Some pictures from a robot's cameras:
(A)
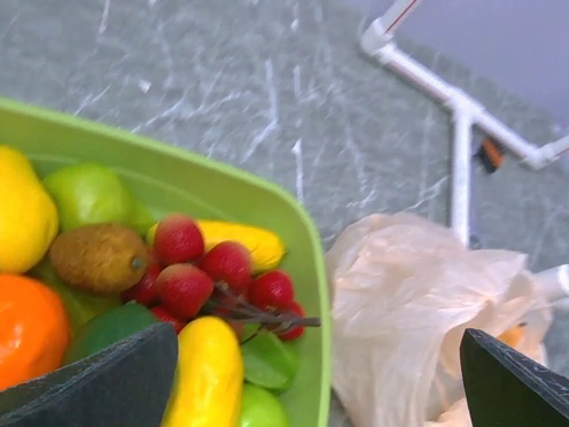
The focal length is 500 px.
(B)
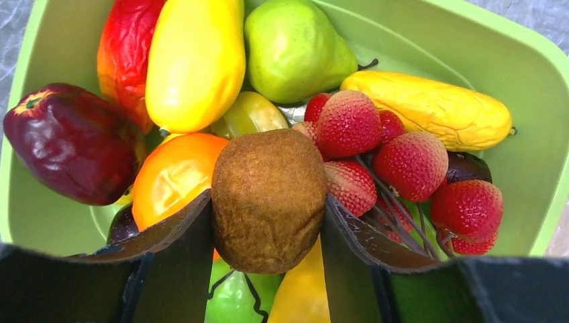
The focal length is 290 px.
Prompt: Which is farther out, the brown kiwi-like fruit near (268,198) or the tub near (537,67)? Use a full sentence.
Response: Comparing how far the brown kiwi-like fruit near (268,198) and the tub near (537,67) are from the camera, the farther is the tub.

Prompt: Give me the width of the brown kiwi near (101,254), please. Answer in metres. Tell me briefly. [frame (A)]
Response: The brown kiwi near (101,254) has a width of 0.063 metres.

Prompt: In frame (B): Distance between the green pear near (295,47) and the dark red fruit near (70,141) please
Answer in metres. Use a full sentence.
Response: The vector from the green pear near (295,47) to the dark red fruit near (70,141) has a length of 0.155 metres.

